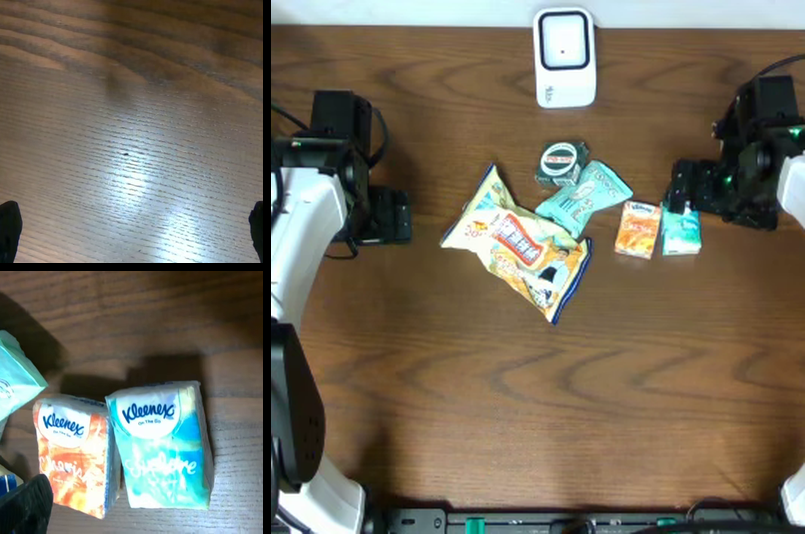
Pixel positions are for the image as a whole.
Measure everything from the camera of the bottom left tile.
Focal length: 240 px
<question>In image terms, is the orange Kleenex pack at pixel [72, 453] left of the end effector?
[a] No
[b] Yes</question>
<answer>b</answer>
<question>Depth of the orange Kleenex pack at pixel [72, 453] from the viewer?
[a] 0.145 m
[b] 0.070 m</question>
<answer>a</answer>
<question>Determine if the end effector, advanced 0.057 m along its pointing direction, would still be short of the teal Kleenex pack at pixel [163, 446].
[a] No
[b] Yes</question>
<answer>a</answer>
